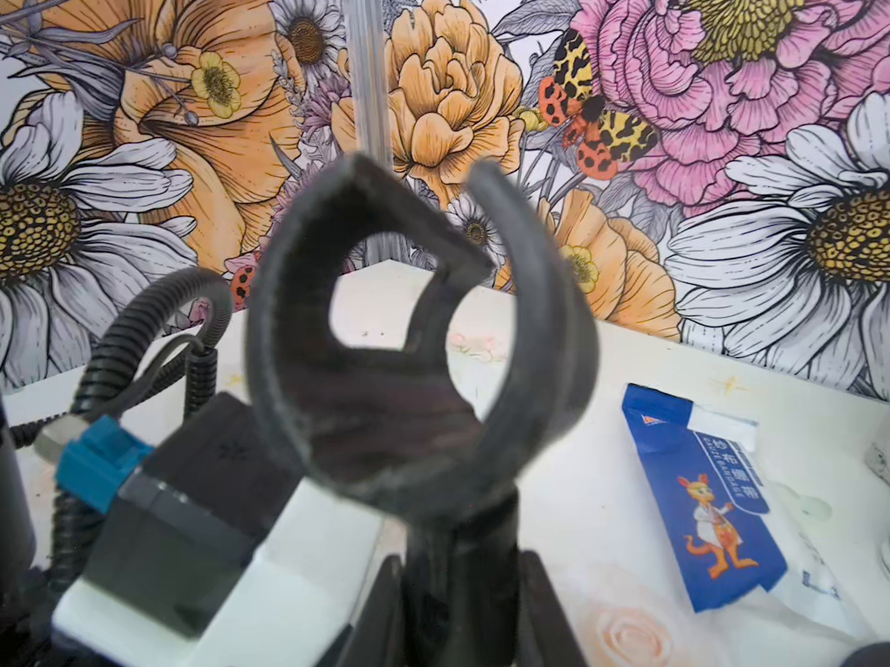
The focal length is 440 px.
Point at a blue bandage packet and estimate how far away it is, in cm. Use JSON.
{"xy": [703, 478], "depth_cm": 25.9}
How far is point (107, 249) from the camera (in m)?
0.48
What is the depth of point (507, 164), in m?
0.59
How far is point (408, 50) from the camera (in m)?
0.63
